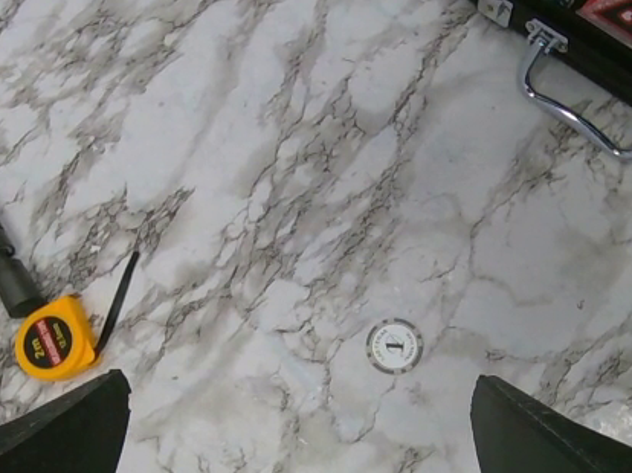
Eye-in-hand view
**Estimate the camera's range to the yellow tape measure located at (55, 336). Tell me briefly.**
45 cm, roughly.

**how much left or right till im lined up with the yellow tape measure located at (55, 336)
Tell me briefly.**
Best guess: 19 cm to the left.

